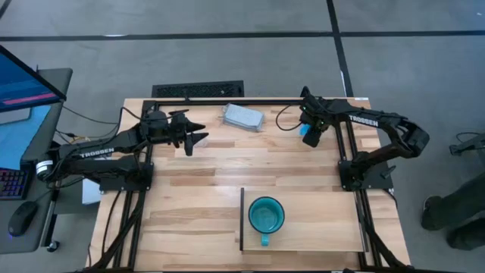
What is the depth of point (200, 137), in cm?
87.4
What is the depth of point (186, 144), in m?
0.801
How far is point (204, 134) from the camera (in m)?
0.879
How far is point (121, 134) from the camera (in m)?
0.772
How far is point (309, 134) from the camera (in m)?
0.974
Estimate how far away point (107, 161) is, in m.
0.856
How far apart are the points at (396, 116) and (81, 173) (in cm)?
99.1
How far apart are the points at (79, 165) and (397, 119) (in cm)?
98.0
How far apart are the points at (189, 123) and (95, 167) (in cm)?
34.7
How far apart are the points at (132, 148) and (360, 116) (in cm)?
72.3
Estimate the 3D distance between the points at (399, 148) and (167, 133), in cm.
71.5
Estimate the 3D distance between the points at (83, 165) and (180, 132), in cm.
32.9
